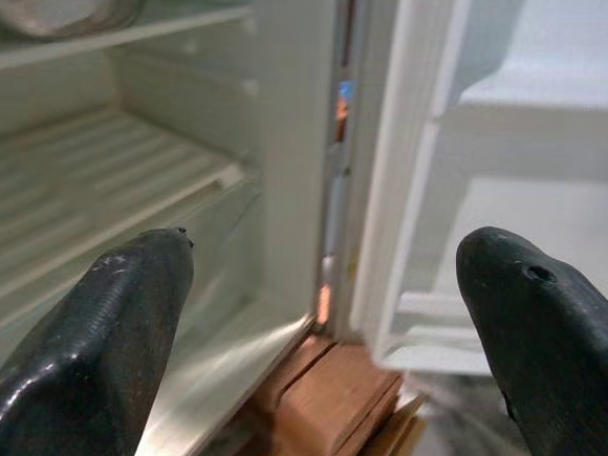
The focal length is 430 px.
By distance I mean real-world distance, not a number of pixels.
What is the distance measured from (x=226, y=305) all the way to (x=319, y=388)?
17.1 cm

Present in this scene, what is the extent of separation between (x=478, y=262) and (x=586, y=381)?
35 mm

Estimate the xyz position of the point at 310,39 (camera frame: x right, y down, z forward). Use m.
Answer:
(0.007, -0.177, 0.399)

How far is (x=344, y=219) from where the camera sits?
0.50 m

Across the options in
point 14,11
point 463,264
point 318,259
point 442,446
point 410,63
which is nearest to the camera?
point 463,264

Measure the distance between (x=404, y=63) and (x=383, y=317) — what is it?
0.26 meters

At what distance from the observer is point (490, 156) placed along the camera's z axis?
17.35 inches

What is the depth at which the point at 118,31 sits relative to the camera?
1.091 ft

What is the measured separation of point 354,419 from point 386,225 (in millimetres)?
294

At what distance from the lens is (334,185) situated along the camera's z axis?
48.1 centimetres

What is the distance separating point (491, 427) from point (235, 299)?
1.699ft

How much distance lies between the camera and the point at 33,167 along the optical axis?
445mm

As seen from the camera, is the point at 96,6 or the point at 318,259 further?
the point at 318,259

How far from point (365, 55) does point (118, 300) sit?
374 millimetres

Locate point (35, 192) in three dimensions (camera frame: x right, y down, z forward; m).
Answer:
(-0.261, -0.035, 0.411)

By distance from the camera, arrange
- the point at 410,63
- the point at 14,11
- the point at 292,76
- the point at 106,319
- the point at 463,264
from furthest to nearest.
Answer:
the point at 292,76 > the point at 410,63 > the point at 14,11 > the point at 463,264 > the point at 106,319

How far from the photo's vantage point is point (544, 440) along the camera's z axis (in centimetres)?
7.2

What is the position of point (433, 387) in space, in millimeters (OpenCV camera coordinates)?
(247, 304, 814)

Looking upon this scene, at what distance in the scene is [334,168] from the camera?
472 millimetres

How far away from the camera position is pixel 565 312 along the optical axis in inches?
2.59

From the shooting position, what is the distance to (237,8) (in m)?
0.42

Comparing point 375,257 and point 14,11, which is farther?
point 375,257
